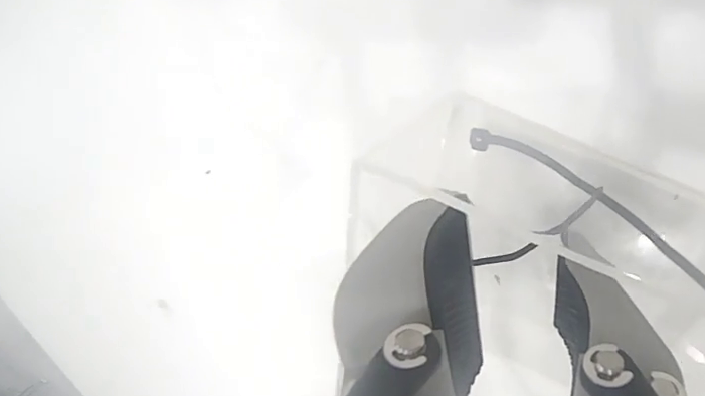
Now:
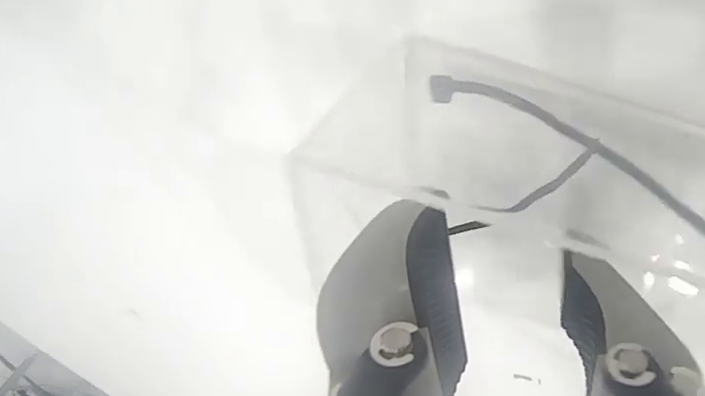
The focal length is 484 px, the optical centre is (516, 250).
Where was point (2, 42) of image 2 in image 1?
[158, 1]
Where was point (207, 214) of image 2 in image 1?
[302, 208]
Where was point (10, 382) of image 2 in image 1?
out of view
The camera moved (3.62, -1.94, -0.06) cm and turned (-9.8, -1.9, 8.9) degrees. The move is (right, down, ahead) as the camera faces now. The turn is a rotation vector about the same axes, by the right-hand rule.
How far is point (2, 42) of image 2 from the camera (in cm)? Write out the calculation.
Same point in image 1: (158, 1)
Lens distortion: too large to triangulate
Depth ≈ 12.9 cm
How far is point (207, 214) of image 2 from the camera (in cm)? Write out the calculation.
Same point in image 1: (302, 208)
Lens distortion: too large to triangulate
Depth ≈ 16.9 cm
